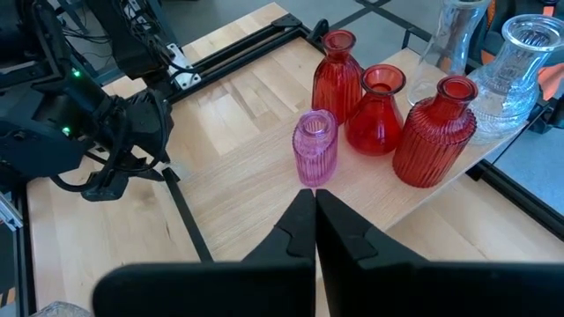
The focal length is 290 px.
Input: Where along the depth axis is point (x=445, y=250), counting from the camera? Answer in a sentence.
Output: The estimated depth of point (x=445, y=250) from the camera is 41.6 cm.
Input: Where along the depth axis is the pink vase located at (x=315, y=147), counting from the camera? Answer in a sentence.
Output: The estimated depth of the pink vase located at (x=315, y=147) from the camera is 29.4 cm.
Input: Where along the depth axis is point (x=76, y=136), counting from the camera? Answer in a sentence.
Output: The estimated depth of point (x=76, y=136) from the camera is 27.4 cm.
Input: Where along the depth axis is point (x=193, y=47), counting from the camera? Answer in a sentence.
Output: The estimated depth of point (x=193, y=47) from the camera is 78.5 cm.
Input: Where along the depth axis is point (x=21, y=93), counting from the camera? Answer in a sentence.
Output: The estimated depth of point (x=21, y=93) from the camera is 25.0 cm.
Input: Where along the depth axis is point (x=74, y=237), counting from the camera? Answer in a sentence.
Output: The estimated depth of point (x=74, y=237) from the camera is 51.8 cm.
